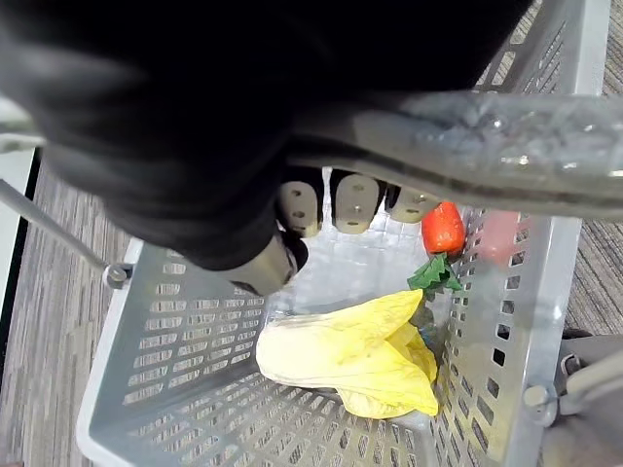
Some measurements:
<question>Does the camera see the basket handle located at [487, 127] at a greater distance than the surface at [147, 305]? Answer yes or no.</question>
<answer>No.</answer>
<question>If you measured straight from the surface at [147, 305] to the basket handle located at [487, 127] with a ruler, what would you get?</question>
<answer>~26.6 centimetres</answer>
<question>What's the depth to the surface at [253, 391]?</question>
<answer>Close to 32.1 centimetres.</answer>
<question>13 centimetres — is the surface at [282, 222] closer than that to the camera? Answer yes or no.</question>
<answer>Yes.</answer>
